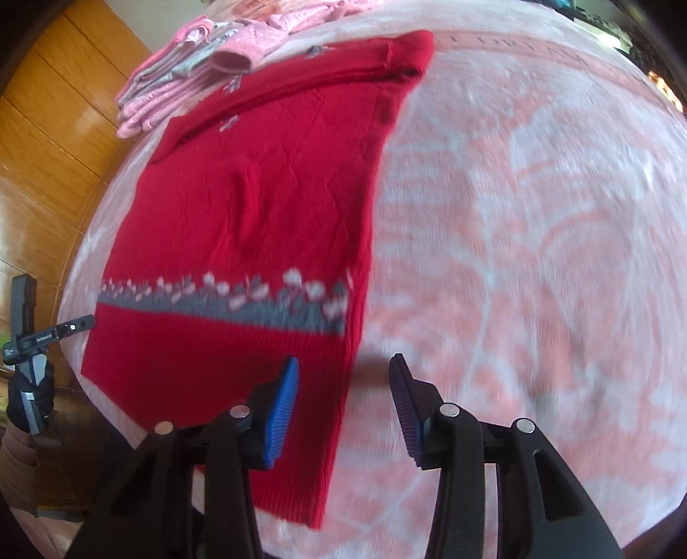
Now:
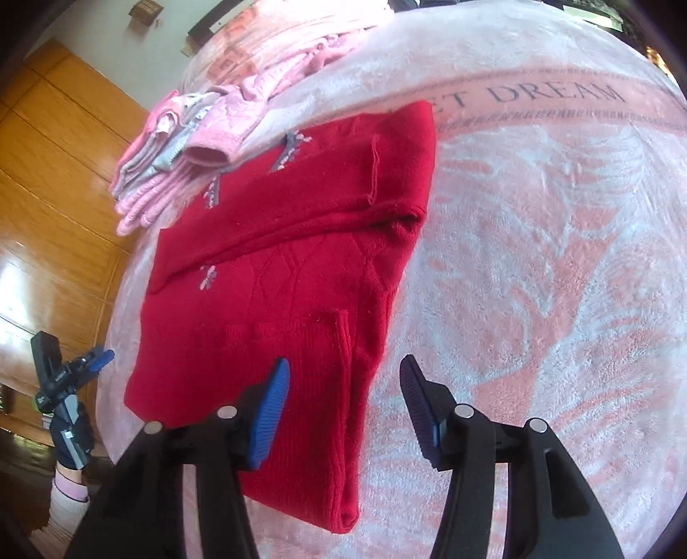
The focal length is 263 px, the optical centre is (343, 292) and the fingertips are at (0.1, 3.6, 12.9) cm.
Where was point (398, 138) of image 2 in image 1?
[407, 45]
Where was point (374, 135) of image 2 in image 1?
[389, 42]
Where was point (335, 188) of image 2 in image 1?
[358, 62]
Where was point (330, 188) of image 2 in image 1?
[353, 62]
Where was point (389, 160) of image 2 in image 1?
[400, 52]
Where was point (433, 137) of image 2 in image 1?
[431, 47]
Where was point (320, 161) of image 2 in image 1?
[345, 53]
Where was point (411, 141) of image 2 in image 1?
[416, 46]
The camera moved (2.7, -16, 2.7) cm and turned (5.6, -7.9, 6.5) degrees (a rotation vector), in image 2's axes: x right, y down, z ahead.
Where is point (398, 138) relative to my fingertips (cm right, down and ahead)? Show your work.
In image 1: (407, 45)
Lens distortion: too large to triangulate
Depth ≈ 20.1 cm
Right of the camera ≈ 4.9 cm
Down from the camera ≈ -13.7 cm
Offset = (right, down, depth) - fingertips = (4.9, -13.7, 20.1) - (0.1, 3.6, 12.9) = (4.8, -17.3, 7.2) cm
Between the fingers? no
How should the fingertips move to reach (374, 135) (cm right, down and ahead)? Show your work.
In image 1: (389, 42)
Lens distortion: too large to triangulate
Depth ≈ 21.8 cm
Right of the camera ≈ 3.0 cm
Down from the camera ≈ -15.0 cm
Offset = (right, down, depth) - fingertips = (3.0, -15.0, 21.8) - (0.1, 3.6, 12.9) = (2.9, -18.6, 8.9) cm
Between the fingers? no
